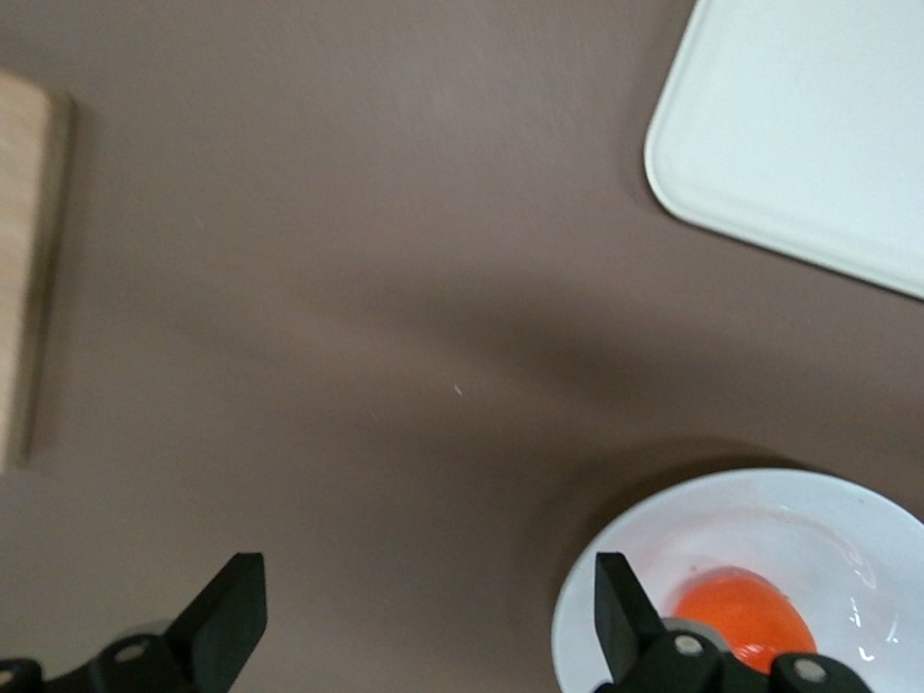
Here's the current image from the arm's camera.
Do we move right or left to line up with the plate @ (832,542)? I'd say right.
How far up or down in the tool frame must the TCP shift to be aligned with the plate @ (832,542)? It's 6.0 centimetres down.
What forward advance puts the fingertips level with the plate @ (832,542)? Roughly 15.0 centimetres ahead of the tips.
